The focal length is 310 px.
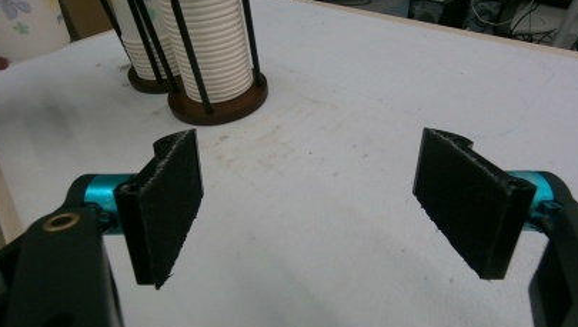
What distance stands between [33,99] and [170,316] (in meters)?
0.361

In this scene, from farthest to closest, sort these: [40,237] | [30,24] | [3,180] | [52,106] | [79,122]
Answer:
[52,106] → [79,122] → [3,180] → [30,24] → [40,237]

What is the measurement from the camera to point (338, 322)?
16.0 centimetres

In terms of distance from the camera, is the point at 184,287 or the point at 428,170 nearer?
the point at 428,170

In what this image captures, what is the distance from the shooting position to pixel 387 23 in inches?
18.23

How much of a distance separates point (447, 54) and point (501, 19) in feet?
4.647

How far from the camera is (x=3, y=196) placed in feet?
0.820

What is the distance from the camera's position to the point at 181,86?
0.341 metres

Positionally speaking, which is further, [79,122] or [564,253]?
[79,122]

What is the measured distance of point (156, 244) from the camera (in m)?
0.075

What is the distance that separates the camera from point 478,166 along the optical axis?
0.082 metres

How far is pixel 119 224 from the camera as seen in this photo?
0.253 ft

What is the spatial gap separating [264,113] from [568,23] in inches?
68.28

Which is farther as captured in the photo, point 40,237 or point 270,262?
point 270,262

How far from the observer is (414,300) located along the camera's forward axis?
165mm

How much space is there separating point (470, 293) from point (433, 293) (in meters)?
0.019

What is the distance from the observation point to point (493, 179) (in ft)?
0.252

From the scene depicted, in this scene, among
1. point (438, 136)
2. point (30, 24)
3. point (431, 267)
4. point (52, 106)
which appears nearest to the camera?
point (438, 136)

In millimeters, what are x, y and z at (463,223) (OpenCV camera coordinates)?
(49, 17, 88)

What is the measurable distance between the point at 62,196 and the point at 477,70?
1.373 feet

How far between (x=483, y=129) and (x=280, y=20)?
36.5cm

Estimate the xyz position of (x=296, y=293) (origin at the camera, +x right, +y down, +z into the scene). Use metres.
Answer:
(0.004, 0.073, 0.173)

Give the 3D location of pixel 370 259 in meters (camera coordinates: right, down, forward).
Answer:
(0.048, 0.057, 0.185)
